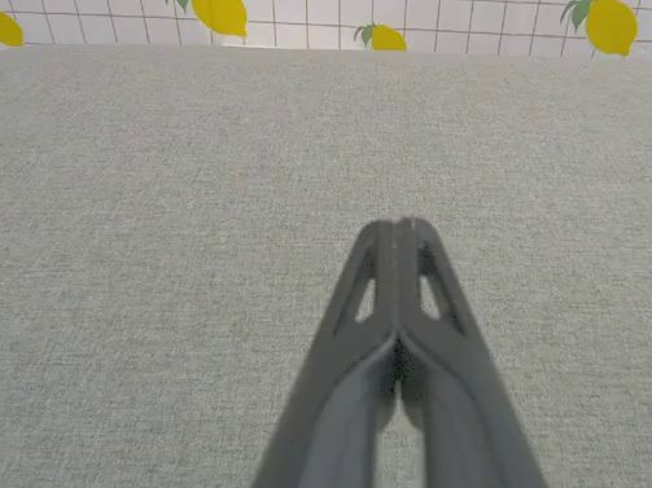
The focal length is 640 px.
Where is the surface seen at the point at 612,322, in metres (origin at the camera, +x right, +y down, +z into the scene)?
(0.107, 0.029, 0.234)

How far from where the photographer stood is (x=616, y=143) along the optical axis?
0.32m

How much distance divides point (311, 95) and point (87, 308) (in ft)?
0.61

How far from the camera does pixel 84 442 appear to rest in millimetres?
208

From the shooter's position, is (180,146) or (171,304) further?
(180,146)

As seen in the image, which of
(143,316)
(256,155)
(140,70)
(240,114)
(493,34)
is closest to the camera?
(143,316)

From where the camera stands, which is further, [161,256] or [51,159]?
[51,159]

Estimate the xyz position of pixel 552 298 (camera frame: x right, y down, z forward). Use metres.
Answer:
(0.088, 0.021, 0.244)

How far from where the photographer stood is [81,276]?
0.26 meters

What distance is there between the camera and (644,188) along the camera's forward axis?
0.29 meters

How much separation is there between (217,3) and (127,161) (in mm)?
630

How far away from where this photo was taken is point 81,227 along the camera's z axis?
0.938 feet

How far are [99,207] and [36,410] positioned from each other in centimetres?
10.6

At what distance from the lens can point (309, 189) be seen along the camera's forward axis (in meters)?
0.30

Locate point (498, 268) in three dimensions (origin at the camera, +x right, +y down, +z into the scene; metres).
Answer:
(0.070, 0.010, 0.256)

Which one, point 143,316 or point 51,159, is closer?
point 143,316

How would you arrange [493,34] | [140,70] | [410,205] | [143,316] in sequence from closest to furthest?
[143,316] → [410,205] → [140,70] → [493,34]

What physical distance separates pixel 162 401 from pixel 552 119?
251 mm

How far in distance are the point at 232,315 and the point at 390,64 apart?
0.23 metres

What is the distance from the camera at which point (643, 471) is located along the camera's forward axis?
19.1 centimetres

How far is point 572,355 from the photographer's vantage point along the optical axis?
0.22 m

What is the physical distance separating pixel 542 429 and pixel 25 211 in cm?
23.8

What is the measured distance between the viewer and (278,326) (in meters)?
0.24
